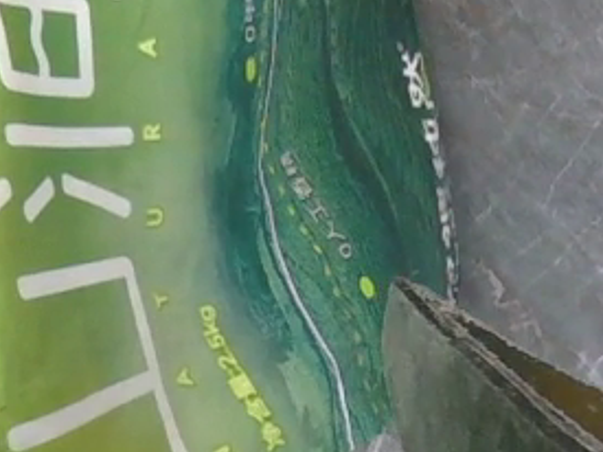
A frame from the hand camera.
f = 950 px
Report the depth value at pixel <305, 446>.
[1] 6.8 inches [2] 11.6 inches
[1] 6.8 inches
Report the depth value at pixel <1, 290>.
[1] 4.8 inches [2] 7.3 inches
[1] 4.8 inches
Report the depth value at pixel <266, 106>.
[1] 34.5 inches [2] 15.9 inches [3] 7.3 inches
[3] 7.3 inches
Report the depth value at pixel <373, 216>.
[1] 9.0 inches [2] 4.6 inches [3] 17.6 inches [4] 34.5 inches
[1] 9.0 inches
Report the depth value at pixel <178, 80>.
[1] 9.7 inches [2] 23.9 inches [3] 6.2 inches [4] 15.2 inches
[3] 6.2 inches
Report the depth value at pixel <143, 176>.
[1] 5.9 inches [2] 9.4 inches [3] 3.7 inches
[1] 5.9 inches
